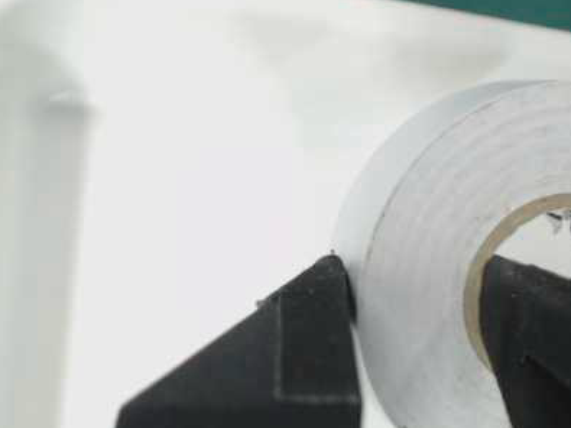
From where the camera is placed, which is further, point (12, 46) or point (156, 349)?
point (156, 349)

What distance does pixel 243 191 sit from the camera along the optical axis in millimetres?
258

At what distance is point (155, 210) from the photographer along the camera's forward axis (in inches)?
9.76

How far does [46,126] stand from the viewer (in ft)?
0.783

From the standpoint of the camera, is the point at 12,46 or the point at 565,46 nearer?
the point at 12,46

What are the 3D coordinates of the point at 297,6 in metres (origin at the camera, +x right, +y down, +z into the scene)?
(0.003, -0.049, 0.226)

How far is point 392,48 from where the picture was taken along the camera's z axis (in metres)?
0.242

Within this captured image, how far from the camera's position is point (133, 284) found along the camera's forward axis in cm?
24.3

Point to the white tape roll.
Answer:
(419,276)

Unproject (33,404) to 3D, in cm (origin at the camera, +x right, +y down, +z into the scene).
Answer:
(-6.2, 4.7, 22.9)

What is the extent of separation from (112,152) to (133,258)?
0.093ft

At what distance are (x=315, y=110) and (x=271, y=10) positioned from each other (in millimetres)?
45

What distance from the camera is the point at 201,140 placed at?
25.5 centimetres

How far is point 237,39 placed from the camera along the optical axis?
0.764 ft

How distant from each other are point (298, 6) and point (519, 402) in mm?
116

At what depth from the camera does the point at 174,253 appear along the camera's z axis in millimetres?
248

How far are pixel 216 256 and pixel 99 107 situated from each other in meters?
0.050
